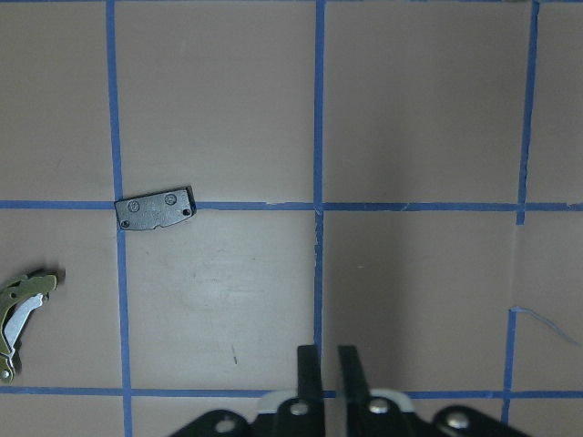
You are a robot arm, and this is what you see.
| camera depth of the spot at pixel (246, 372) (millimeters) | 535 |
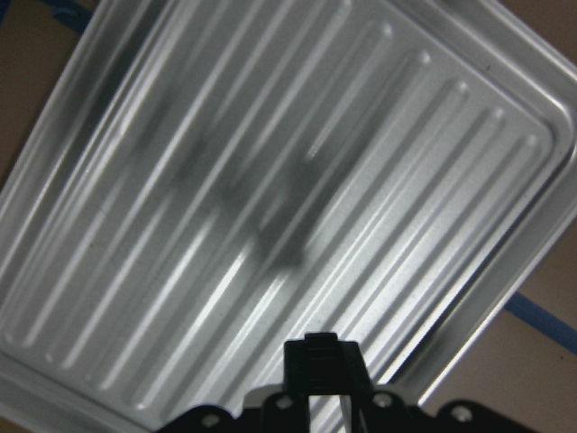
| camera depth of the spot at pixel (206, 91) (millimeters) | 169 |
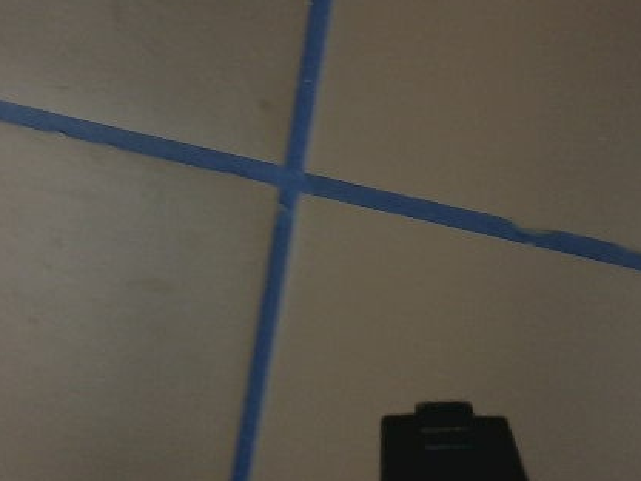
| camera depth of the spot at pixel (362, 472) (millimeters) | 382 |
